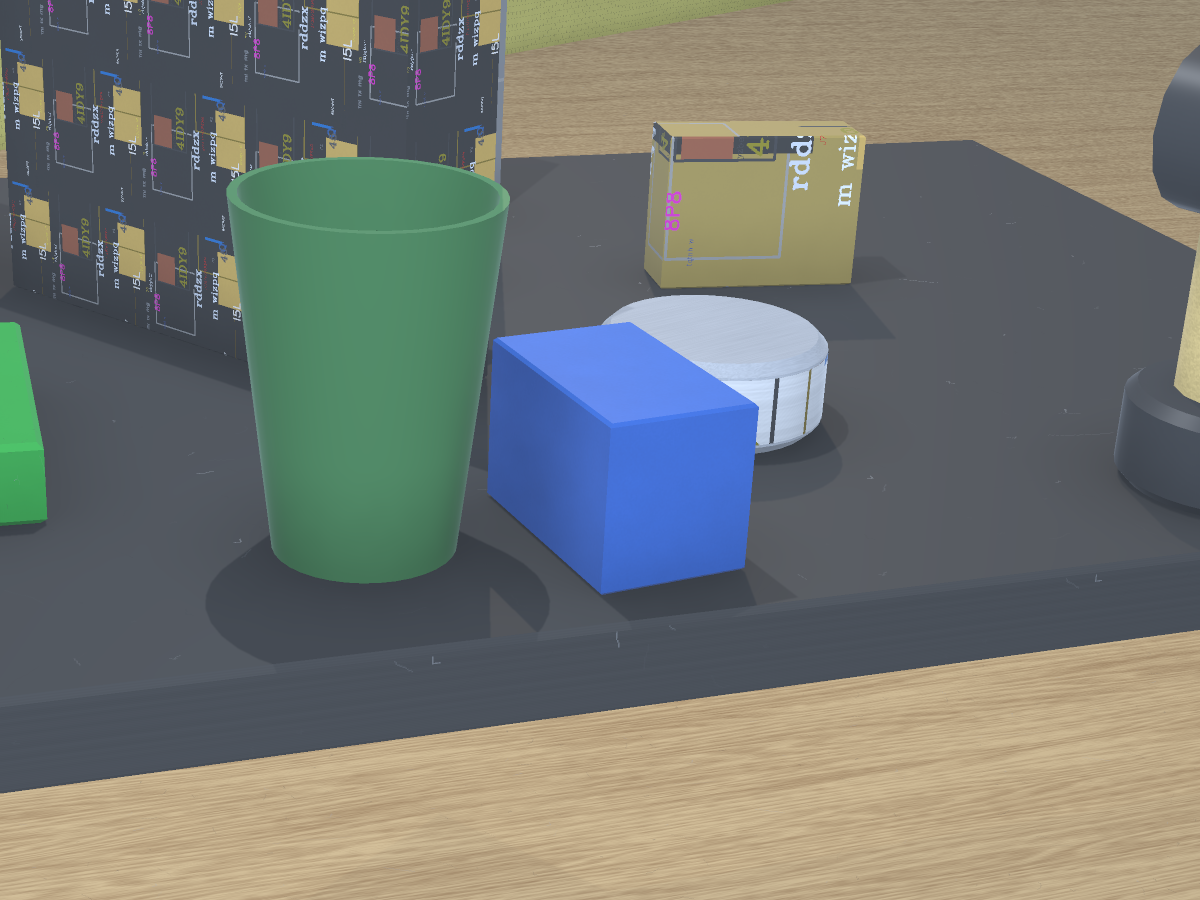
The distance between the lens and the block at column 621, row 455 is 24.6 inches.
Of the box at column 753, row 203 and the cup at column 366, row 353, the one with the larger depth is the box.
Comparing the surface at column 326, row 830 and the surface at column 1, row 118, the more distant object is the surface at column 1, row 118.
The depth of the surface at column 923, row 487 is 28.9 inches.
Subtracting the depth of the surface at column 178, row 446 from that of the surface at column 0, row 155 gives 121.8 inches.
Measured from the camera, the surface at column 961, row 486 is 29.0 inches away.
